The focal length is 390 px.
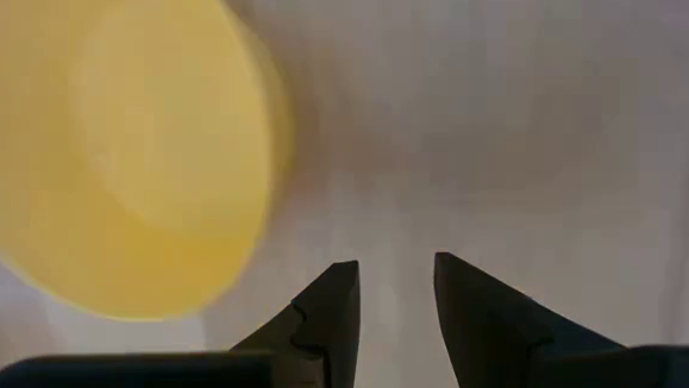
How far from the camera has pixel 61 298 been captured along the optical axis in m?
0.129

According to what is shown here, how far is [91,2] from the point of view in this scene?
13.1cm

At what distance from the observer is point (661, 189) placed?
0.120 m

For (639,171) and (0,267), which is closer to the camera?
(639,171)

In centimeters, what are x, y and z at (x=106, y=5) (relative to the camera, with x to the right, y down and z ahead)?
(-8.1, -6.4, 13.4)

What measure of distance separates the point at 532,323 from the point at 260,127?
4.16 inches

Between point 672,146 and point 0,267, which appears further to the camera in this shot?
point 0,267

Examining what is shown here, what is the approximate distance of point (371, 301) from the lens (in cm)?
15.6

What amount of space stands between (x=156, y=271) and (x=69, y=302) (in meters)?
0.028

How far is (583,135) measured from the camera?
121 millimetres

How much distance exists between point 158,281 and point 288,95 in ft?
0.258

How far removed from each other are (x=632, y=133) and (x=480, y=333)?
0.296 feet

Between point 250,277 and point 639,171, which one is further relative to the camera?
point 250,277

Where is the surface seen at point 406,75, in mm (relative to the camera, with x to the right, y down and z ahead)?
(21, -39, 128)

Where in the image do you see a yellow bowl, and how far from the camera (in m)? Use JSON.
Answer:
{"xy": [114, 148], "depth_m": 0.156}

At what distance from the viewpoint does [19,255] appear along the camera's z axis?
0.132 metres

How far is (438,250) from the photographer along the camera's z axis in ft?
0.470

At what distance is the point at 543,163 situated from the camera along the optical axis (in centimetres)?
12.6
